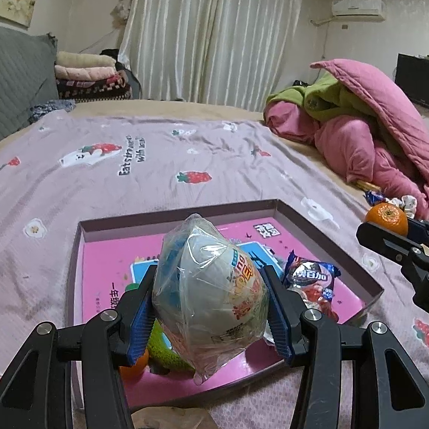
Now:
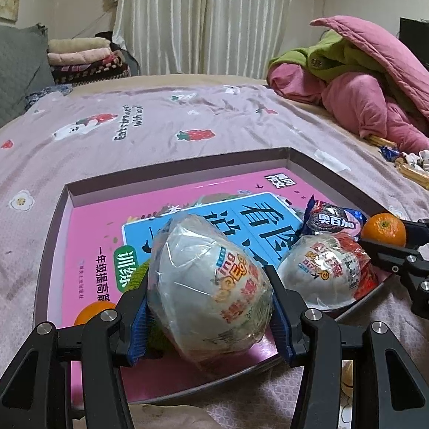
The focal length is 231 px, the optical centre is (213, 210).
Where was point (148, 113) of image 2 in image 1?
[150, 148]
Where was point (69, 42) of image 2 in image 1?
[77, 56]
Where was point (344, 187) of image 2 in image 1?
[322, 240]
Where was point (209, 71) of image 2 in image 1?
[208, 99]
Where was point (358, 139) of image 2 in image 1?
[345, 184]
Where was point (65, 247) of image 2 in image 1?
[81, 279]
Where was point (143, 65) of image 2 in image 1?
[145, 88]
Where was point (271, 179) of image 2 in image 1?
[259, 229]
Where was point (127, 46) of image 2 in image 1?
[131, 66]
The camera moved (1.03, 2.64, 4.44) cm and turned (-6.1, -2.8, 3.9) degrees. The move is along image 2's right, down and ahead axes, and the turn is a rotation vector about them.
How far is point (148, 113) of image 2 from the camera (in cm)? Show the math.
Match in image 1: (150, 148)
Lens distortion: too large to triangulate
Depth by eye ≈ 51.5 cm
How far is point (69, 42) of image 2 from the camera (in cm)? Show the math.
Match in image 1: (77, 56)
Lens distortion: too large to triangulate
Depth by eye ≈ 112.2 cm
